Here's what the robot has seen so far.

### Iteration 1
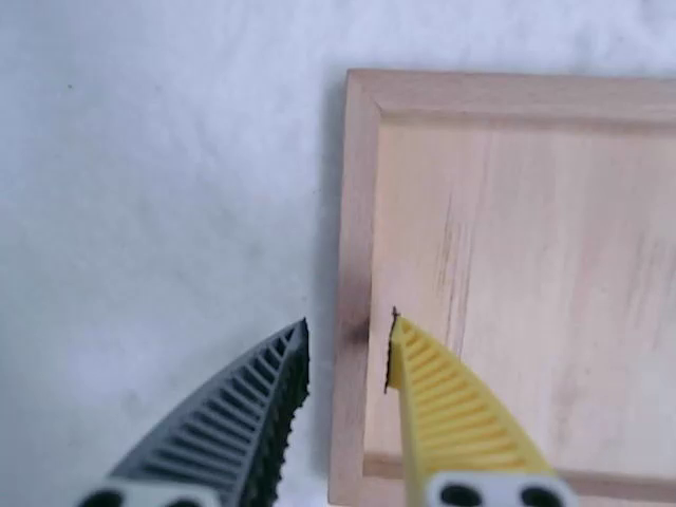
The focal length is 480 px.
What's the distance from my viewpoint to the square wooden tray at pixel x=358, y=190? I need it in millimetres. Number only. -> 127

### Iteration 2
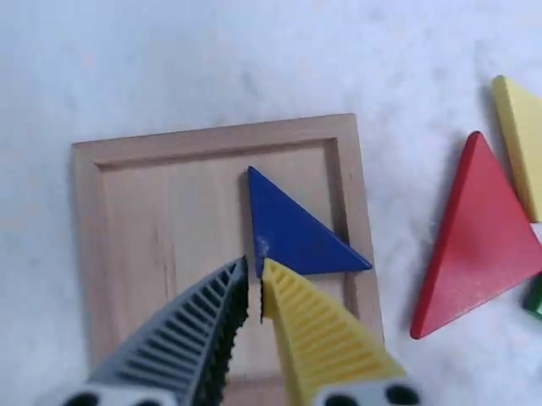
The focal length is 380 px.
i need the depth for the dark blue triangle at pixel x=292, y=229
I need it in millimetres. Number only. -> 162
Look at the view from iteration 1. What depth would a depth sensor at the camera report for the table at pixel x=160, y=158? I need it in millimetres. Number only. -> 132
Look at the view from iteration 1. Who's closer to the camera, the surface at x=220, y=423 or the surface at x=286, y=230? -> surface at x=220, y=423

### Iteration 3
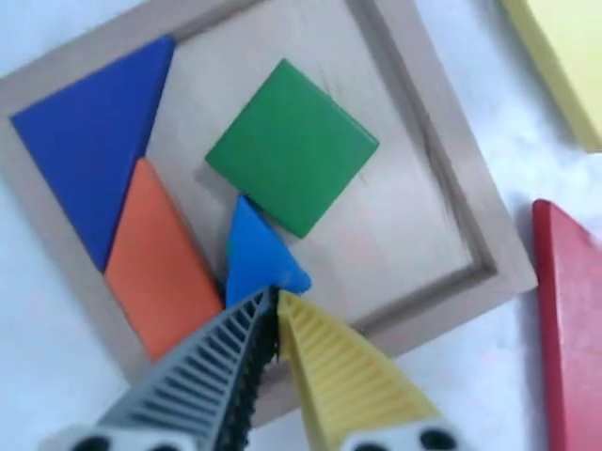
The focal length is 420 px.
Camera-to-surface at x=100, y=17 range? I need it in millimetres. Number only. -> 121
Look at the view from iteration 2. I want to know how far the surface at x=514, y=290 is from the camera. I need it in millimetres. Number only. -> 171

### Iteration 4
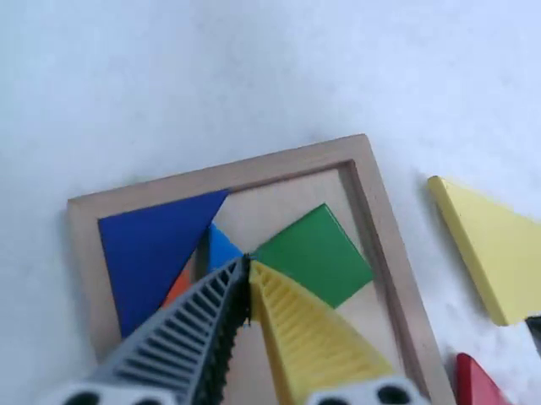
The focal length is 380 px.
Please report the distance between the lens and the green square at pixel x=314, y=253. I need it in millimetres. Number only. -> 148

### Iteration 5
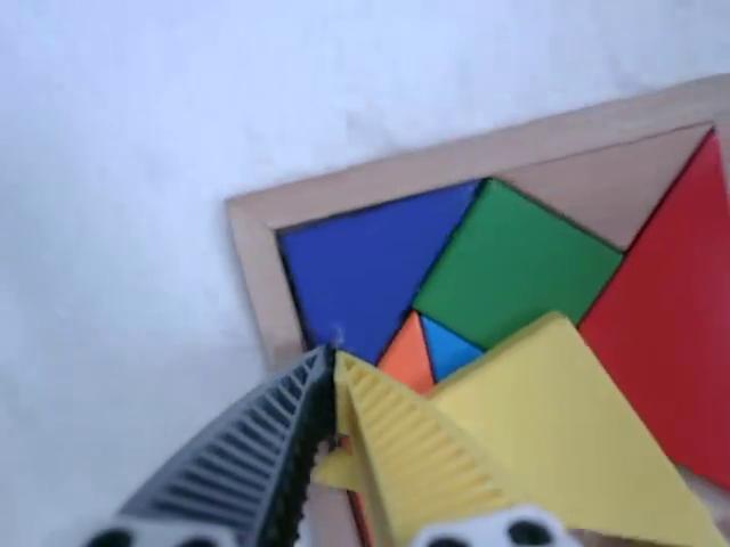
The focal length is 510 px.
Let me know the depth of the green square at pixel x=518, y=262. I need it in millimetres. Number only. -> 117
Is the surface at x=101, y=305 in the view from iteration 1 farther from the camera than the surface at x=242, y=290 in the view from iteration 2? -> Yes.
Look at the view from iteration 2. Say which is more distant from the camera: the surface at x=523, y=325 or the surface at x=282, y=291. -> surface at x=523, y=325
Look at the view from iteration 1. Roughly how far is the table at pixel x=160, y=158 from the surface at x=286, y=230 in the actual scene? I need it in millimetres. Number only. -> 40
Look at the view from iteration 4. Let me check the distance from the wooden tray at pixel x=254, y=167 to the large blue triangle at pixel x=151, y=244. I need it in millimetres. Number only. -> 49
